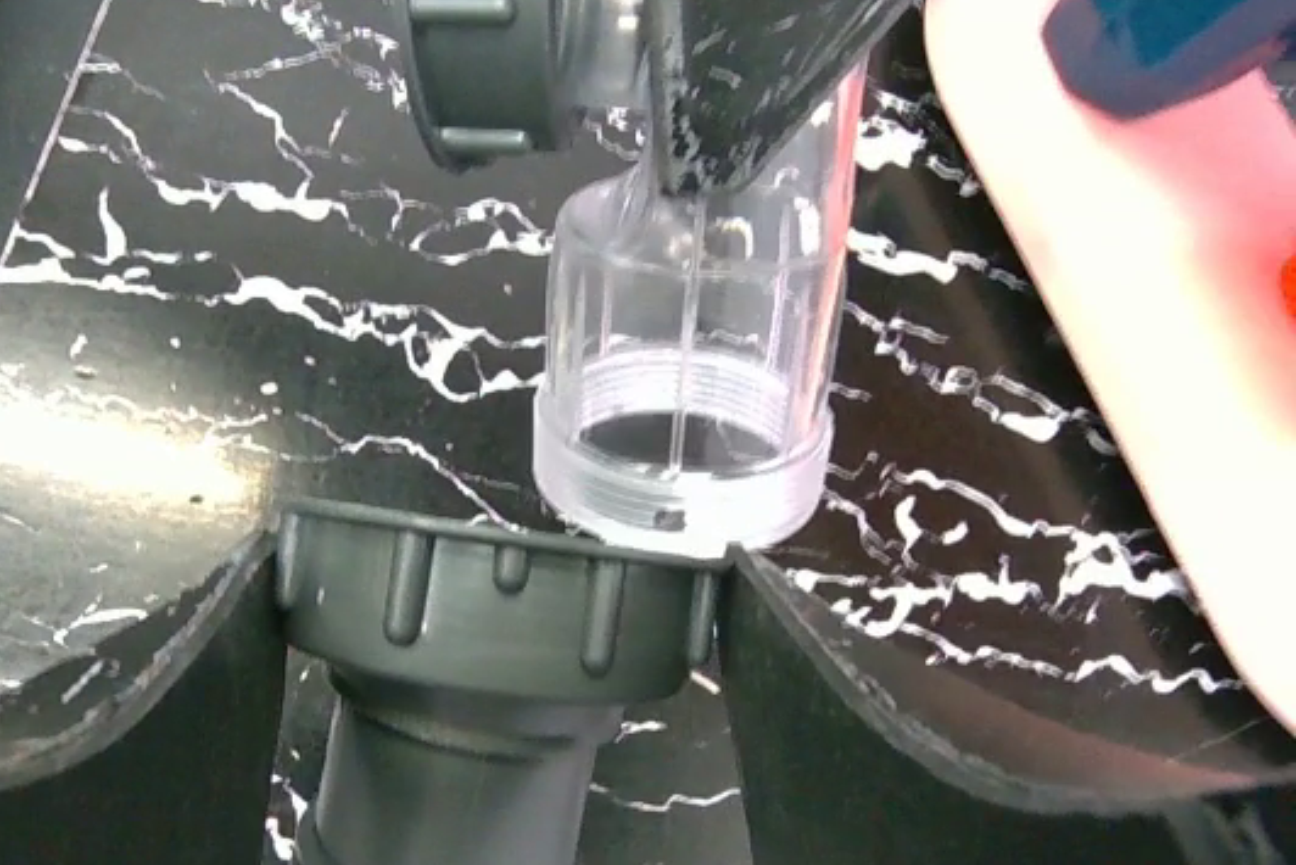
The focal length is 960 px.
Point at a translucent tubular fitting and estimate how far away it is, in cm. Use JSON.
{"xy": [680, 413], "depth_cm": 15.9}
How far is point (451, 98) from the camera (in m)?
0.139
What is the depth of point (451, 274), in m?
0.314
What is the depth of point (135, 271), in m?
0.282
